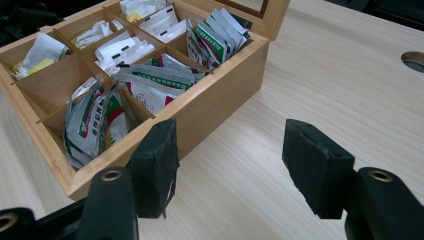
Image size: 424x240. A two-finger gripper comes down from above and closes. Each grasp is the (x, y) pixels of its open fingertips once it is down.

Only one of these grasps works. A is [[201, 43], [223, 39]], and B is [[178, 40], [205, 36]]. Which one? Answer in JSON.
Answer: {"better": "B", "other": "finger_hits_object"}

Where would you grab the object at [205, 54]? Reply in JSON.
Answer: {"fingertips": [[187, 52], [213, 43]]}

